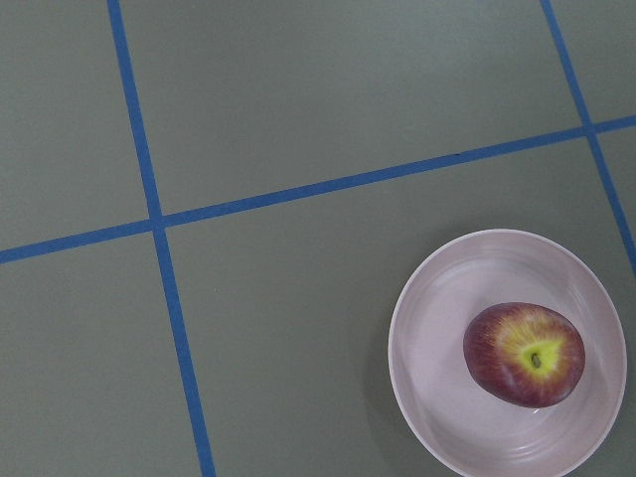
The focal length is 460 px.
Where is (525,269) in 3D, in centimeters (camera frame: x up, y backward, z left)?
(-2.5, -39.7, -17.8)

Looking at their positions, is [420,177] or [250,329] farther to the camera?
[420,177]

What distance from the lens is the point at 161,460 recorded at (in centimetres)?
35.1

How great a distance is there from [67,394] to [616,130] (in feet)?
1.74

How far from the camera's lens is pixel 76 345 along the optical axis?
35.7cm

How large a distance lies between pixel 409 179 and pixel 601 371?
227 mm

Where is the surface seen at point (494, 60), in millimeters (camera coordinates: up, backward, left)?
(170, -434, -166)

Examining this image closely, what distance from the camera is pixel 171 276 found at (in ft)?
1.22

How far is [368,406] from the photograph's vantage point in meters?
0.37

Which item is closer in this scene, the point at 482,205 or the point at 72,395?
the point at 72,395

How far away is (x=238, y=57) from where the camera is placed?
1.336 ft

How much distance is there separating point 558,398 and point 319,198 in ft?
0.77

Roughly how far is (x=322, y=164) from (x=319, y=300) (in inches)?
4.62

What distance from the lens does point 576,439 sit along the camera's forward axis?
37.0 centimetres

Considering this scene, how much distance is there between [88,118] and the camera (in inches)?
15.14

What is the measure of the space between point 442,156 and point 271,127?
0.506 feet

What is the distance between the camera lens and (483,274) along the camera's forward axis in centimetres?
39.4

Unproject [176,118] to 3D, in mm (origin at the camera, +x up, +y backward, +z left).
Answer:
(104, -393, 121)

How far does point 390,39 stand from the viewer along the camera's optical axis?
42.6 centimetres

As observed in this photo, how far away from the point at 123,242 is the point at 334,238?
0.564 feet

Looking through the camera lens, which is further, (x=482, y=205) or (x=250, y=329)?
(x=482, y=205)
